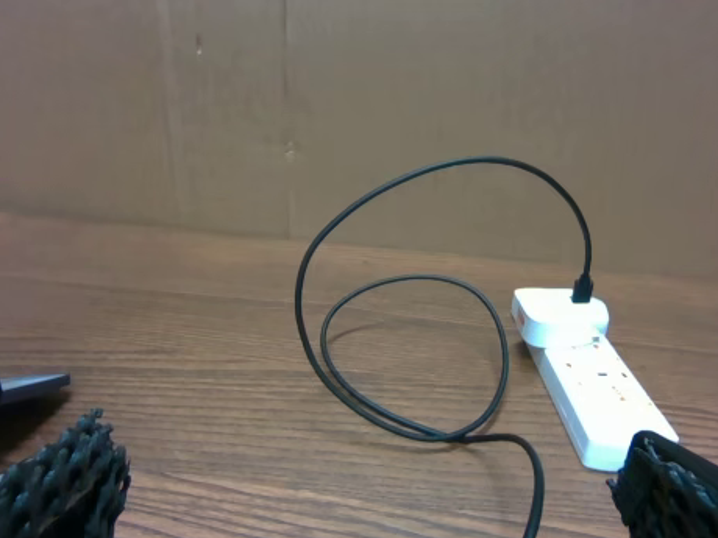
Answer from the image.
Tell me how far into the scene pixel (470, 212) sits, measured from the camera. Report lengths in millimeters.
Seen from the camera, pixel (470, 212) lies at a depth of 602 millimeters.
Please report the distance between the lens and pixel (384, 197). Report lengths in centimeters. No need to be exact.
In camera coordinates, pixel (384, 197) has a depth of 61 centimeters.
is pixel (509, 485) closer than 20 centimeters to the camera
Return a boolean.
false
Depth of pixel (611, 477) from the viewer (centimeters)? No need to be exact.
Looking through the camera, pixel (611, 477) is about 32 centimeters away.
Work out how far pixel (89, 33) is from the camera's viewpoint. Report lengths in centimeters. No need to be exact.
Pixel (89, 33) is at a depth of 58 centimeters.
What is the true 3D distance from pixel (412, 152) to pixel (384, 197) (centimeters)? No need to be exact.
The actual distance between pixel (412, 152) and pixel (384, 197) is close to 6 centimeters.
